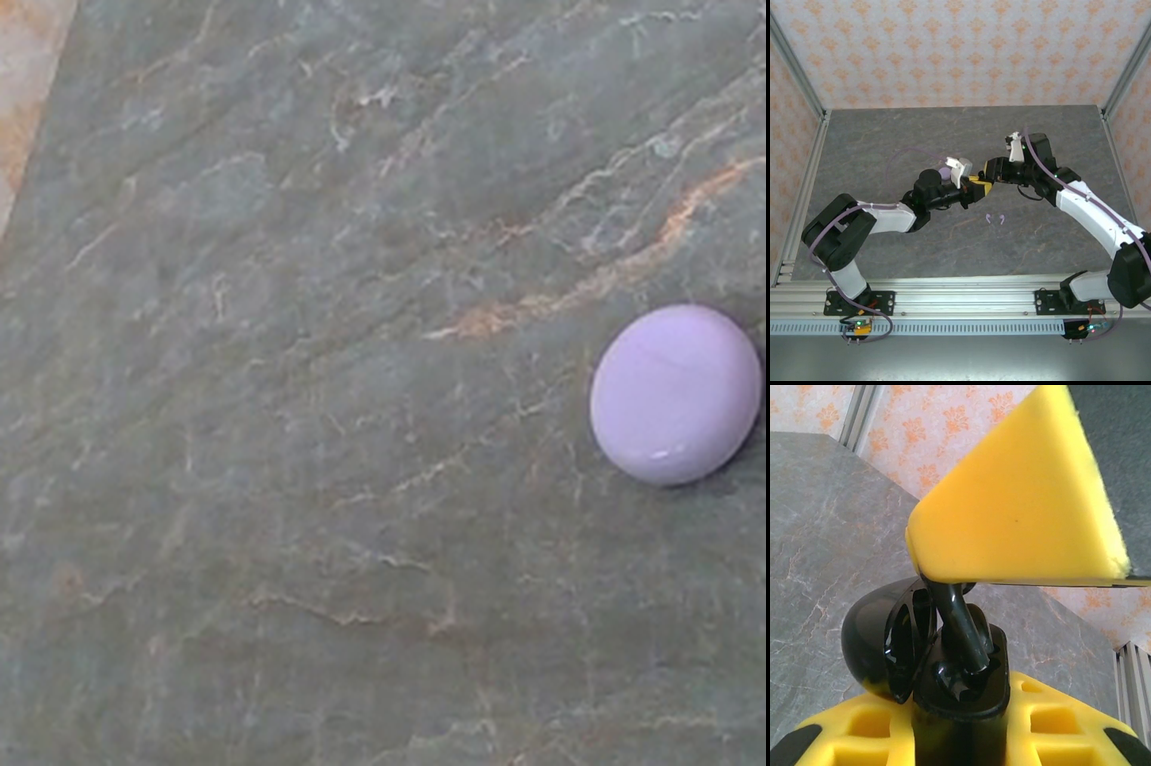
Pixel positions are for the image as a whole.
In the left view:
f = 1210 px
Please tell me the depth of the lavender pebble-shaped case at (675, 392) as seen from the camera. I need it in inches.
I'd say 12.5 inches.
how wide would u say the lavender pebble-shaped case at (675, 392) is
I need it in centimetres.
Just about 4.7 centimetres.
